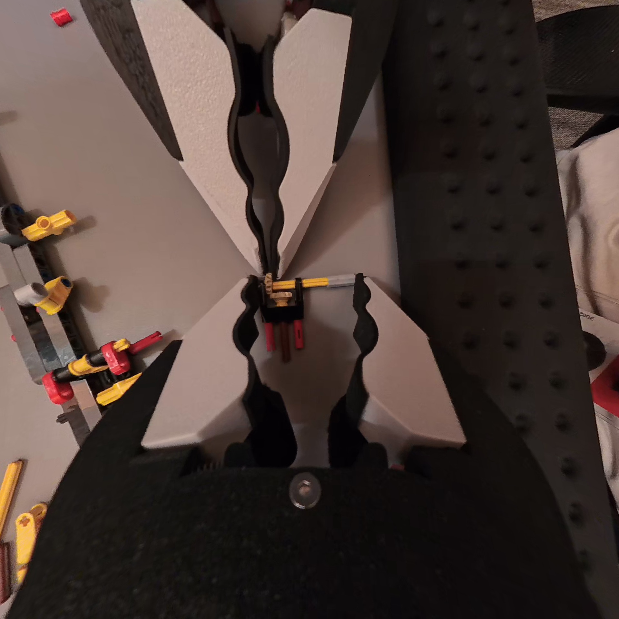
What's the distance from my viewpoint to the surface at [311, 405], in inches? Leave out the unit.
5.8
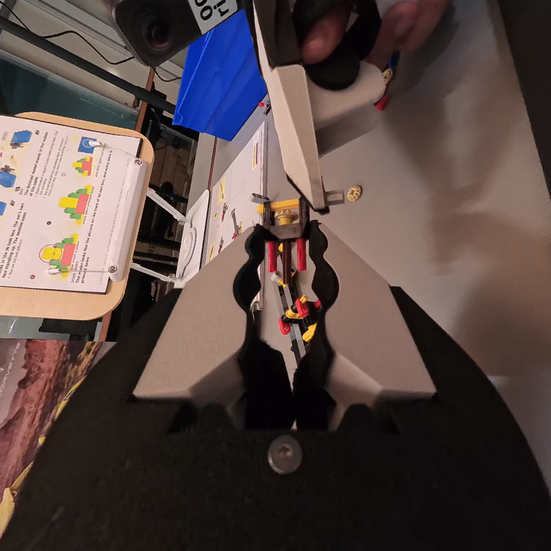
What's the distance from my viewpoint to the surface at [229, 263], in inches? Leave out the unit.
4.2
